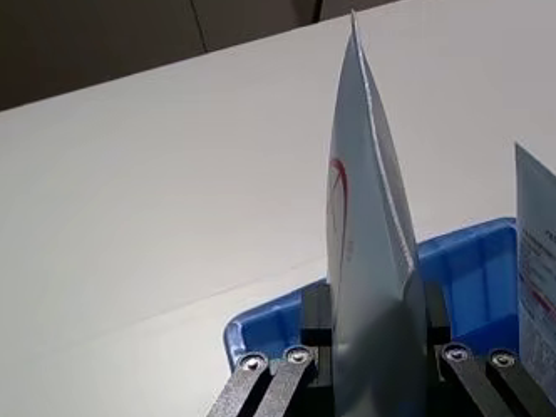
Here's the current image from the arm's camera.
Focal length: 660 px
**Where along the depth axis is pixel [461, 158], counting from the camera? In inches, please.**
23.0 in

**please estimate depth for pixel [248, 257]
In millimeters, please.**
552 mm

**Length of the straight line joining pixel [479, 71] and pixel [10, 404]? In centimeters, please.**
53.4 cm

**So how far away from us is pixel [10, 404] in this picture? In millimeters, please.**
489 mm

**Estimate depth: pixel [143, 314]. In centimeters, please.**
53.0 cm

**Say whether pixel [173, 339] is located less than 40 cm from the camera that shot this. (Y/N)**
N

